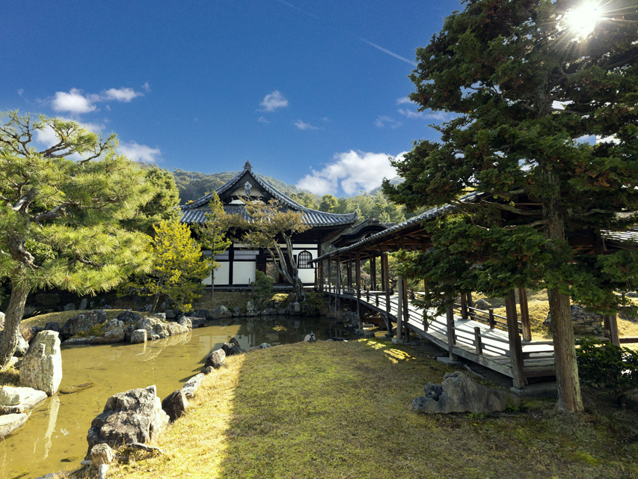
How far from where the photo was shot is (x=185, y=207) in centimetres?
2294

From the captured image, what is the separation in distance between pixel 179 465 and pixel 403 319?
23.5 feet

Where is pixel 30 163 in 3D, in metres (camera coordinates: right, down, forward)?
(-5.65, -1.48, 6.06)

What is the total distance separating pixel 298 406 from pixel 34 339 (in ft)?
21.2

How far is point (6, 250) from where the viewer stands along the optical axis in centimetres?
680

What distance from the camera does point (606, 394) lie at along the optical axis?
5085 mm

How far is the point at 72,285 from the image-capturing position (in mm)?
6172

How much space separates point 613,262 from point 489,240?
3.76 feet

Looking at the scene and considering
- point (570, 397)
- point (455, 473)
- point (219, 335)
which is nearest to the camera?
point (455, 473)

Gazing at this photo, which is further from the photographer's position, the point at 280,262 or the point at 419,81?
the point at 280,262

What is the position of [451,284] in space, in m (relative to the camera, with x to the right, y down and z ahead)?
(1.96, 0.67, 4.77)

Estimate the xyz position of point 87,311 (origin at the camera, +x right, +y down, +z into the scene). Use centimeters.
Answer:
(-976, 305, 1309)

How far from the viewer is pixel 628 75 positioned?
3.71 metres

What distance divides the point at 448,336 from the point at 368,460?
13.8 ft

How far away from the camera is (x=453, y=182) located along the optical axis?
4425 mm

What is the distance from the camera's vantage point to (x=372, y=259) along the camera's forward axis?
18930mm

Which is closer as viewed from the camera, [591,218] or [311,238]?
[591,218]

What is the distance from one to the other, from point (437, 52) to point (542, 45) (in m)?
1.41

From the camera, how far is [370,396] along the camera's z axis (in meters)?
5.66

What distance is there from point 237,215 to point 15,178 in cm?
1204

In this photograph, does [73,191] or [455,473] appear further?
[73,191]

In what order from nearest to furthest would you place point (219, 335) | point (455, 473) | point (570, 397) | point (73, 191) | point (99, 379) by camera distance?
point (455, 473)
point (570, 397)
point (73, 191)
point (99, 379)
point (219, 335)

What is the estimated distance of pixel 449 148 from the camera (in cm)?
450
